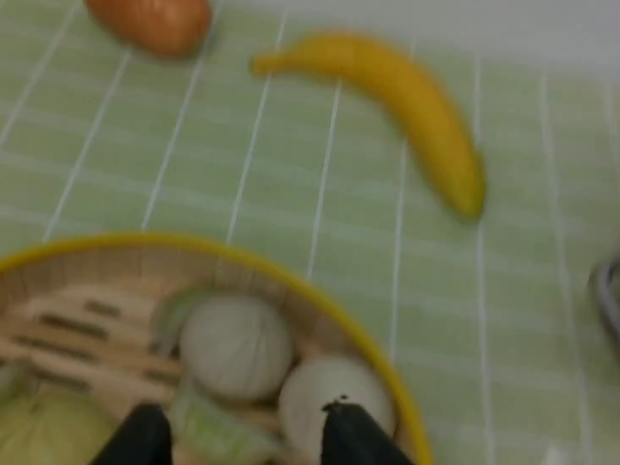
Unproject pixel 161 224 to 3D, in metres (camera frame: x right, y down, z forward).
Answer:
(-0.079, -0.004, 0.399)

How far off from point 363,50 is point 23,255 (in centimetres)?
26.1

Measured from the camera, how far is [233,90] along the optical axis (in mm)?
477

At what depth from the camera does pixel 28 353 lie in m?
0.328

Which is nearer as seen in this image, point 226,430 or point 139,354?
point 226,430

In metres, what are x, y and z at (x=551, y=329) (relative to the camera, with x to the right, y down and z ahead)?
(0.123, 0.050, 0.408)

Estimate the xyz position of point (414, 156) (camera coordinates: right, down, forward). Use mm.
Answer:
(62, -45, 472)

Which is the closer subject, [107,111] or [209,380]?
[209,380]

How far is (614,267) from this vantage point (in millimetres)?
390

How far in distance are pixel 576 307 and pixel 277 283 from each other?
174 millimetres

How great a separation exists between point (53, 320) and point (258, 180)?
0.144 metres

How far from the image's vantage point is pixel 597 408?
383 mm

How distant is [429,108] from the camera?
461 millimetres

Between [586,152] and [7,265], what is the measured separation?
0.364 m

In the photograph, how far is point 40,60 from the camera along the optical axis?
17.98 inches

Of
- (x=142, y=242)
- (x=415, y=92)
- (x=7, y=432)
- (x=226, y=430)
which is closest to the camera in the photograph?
(x=7, y=432)

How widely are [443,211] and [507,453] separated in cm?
14.5

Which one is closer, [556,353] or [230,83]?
[556,353]

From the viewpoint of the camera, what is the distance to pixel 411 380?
370 mm

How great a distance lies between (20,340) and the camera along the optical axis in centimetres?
33.2

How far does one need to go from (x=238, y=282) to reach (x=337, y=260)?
0.245 ft

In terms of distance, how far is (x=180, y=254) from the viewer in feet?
1.147

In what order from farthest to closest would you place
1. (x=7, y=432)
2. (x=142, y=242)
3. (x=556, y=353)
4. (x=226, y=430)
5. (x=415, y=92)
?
(x=415, y=92)
(x=556, y=353)
(x=142, y=242)
(x=226, y=430)
(x=7, y=432)
